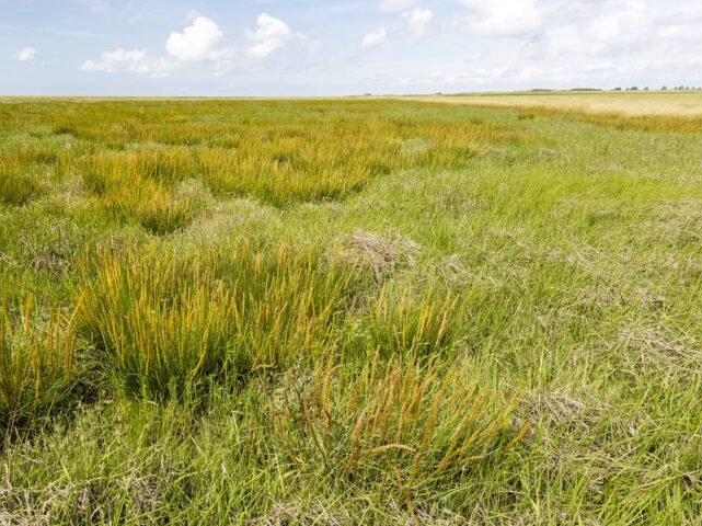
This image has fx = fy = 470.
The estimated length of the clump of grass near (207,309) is four feet.
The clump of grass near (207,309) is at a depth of seven feet.
